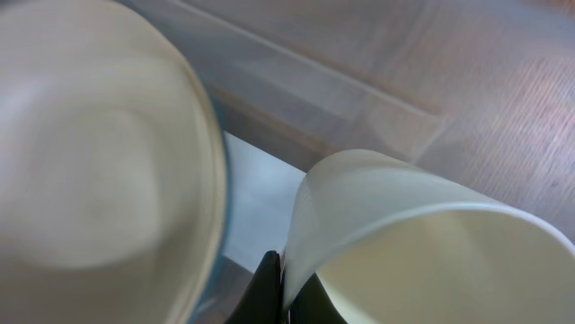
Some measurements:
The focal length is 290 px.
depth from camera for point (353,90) Point (353,90) sits 0.199 metres from the camera.
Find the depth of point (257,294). Point (257,294) appears at a camera distance of 0.066 metres.
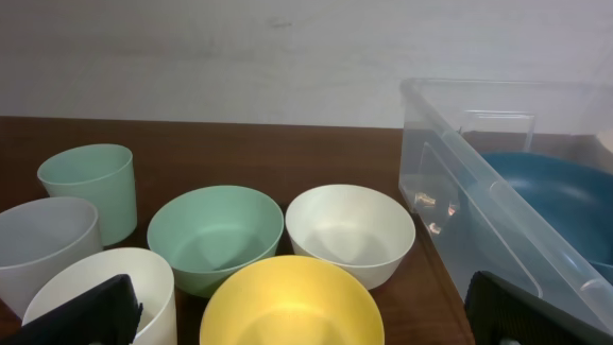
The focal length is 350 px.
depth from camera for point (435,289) Point (435,289) sits 0.317 metres from the camera.
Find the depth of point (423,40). Point (423,40) appears at a camera distance of 0.552 metres.
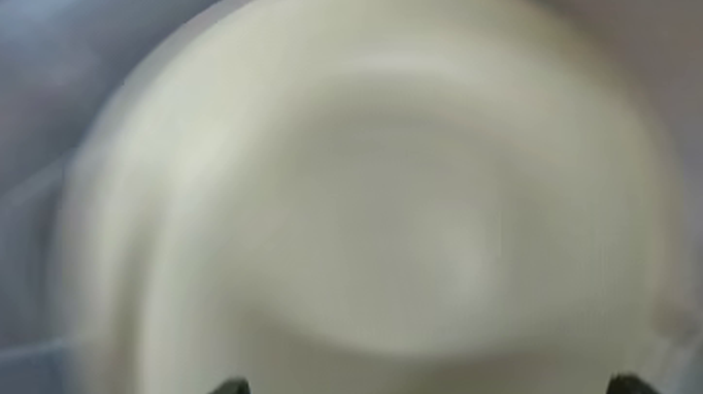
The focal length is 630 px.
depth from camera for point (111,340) Point (111,340) sits 0.222 metres from the camera.
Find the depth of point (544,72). Point (544,72) appears at a camera distance of 0.227 metres.
